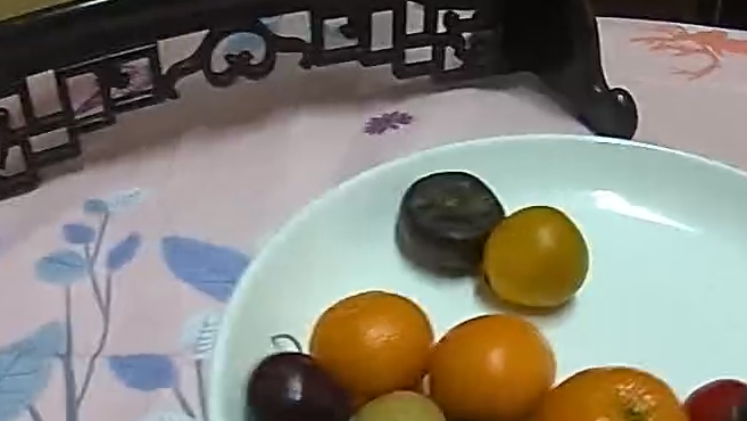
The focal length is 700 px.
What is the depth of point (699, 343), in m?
0.24
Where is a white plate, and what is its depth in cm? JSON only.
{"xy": [718, 274], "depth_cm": 26.7}
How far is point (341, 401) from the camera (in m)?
0.18
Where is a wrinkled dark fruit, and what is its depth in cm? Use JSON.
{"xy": [300, 413], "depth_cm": 17.9}
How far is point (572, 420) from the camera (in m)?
0.17
